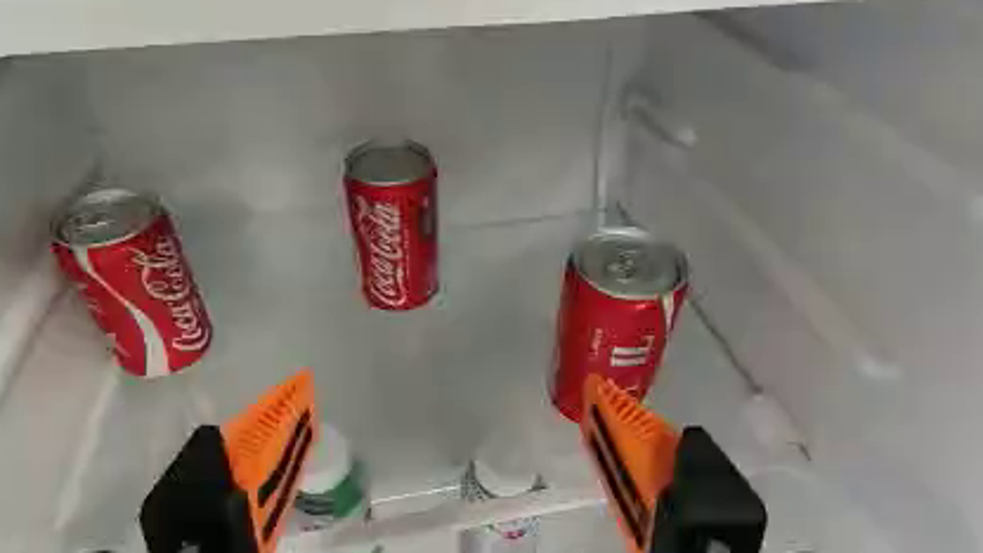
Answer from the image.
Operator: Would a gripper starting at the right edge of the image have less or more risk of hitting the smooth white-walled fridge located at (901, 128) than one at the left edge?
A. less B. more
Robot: B
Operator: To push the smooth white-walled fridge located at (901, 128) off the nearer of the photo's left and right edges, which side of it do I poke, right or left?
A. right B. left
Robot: B
